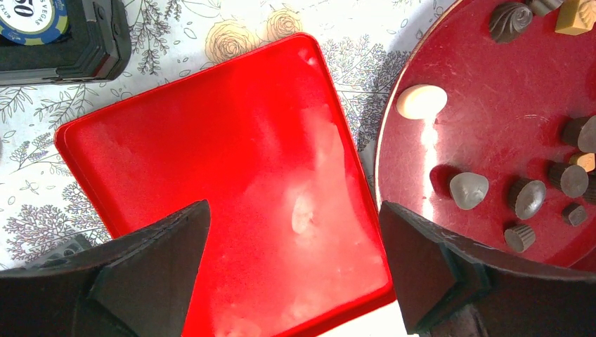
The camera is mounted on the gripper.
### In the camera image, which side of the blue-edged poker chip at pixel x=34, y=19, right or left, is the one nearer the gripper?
right

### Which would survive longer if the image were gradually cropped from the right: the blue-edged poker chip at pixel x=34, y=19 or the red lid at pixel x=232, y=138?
the blue-edged poker chip

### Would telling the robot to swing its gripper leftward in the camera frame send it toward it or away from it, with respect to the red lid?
toward it

